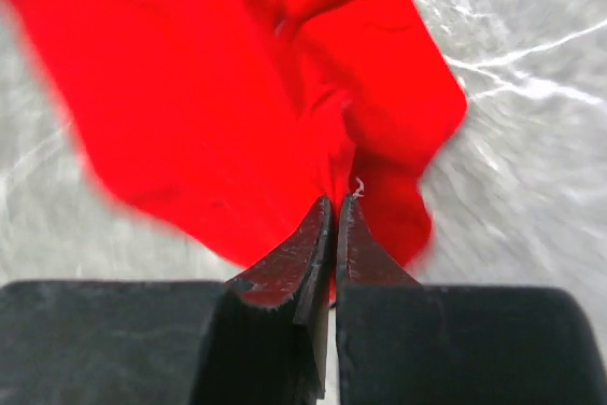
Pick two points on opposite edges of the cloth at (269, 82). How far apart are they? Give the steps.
True size ≈ 29.2 cm
Edges: (46, 82), (455, 82)
Apparent size = 455 - 46 = 409 px
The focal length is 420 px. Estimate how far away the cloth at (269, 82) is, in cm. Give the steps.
Distance from the camera = focal length · true size / apparent size = 420 · 29.2 / 409 = 30.0 cm
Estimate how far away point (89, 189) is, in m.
0.309
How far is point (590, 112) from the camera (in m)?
0.287
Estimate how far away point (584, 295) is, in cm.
29.4
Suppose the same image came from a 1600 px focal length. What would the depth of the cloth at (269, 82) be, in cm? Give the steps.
Distance from the camera = focal length · true size / apparent size = 1600 · 29.2 / 409 = 114.2 cm
